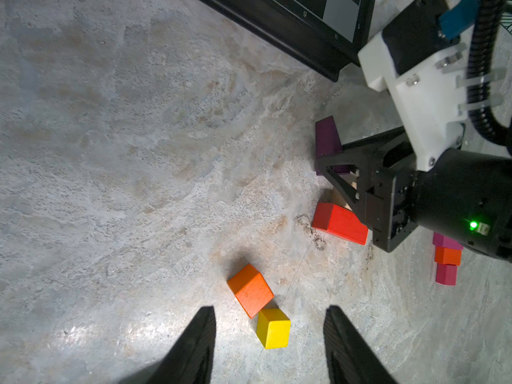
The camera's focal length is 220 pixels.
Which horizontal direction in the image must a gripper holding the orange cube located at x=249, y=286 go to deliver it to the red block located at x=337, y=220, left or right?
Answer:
right
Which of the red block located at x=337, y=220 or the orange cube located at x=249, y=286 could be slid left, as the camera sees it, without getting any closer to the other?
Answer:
the orange cube
